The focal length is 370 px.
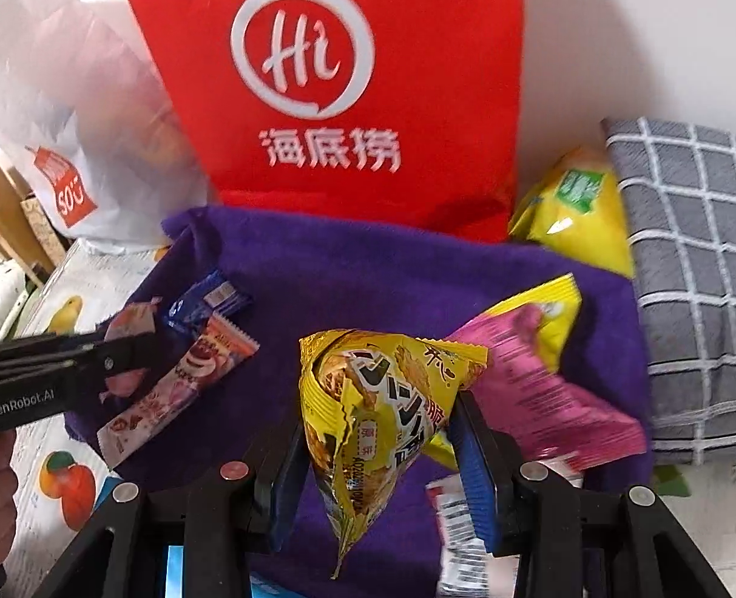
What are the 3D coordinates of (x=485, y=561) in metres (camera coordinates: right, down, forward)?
(0.046, 0.106, 0.118)

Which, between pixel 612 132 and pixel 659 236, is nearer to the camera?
pixel 659 236

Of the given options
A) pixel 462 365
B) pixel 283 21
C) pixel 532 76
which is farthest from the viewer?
pixel 532 76

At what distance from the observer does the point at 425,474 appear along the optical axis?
0.172 m

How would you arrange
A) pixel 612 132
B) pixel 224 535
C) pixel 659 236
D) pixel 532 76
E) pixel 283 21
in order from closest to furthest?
pixel 224 535, pixel 283 21, pixel 659 236, pixel 612 132, pixel 532 76

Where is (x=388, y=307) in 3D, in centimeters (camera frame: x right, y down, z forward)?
(1.3, 0.5, 23.7)

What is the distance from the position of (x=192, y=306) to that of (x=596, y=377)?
0.256 m

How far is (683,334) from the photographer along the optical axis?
146 millimetres

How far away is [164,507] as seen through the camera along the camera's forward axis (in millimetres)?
67

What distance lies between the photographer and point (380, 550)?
0.152 metres

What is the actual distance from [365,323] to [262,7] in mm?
194

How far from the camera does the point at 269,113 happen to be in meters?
0.200

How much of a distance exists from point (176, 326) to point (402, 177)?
180 millimetres

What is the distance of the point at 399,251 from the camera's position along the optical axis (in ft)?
0.777

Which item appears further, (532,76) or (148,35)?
(532,76)

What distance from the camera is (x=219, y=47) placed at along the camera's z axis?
0.543 feet

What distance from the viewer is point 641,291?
169 mm

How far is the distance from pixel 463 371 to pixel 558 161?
0.220 meters

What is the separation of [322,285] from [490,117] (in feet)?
0.503

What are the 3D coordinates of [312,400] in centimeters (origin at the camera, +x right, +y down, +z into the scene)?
(-1.4, 2.5, 8.7)

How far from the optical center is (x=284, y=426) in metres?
0.095

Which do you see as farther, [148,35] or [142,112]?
[142,112]

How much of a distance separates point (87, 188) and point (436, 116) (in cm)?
28.3
